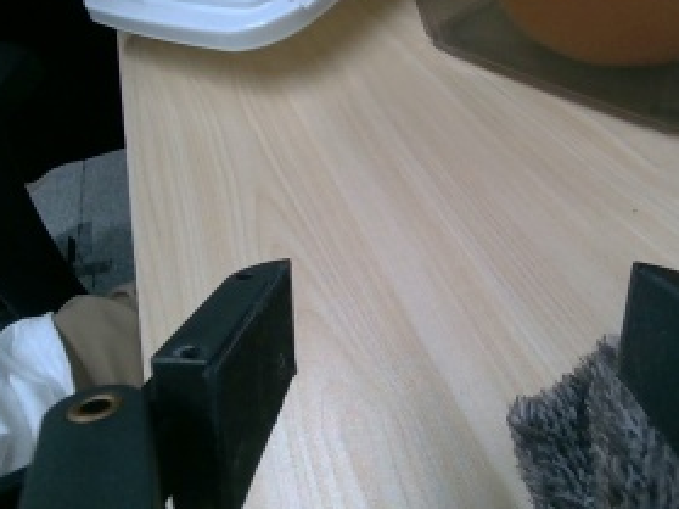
**how far away is the container at [648, 74] from the camera in this shot**
20.8 centimeters

**How far is the dark grey fluffy cloth at [582, 463] from me, looking through this camera?**
12.1 centimeters

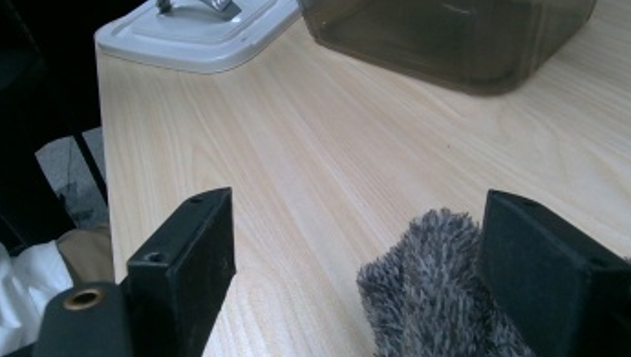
**how far away is the surface at [372, 162] from the camera in this shot**
24.1 centimeters

**How far is the surface at [0, 341] from me, looking through this camera?**
27.5 centimeters

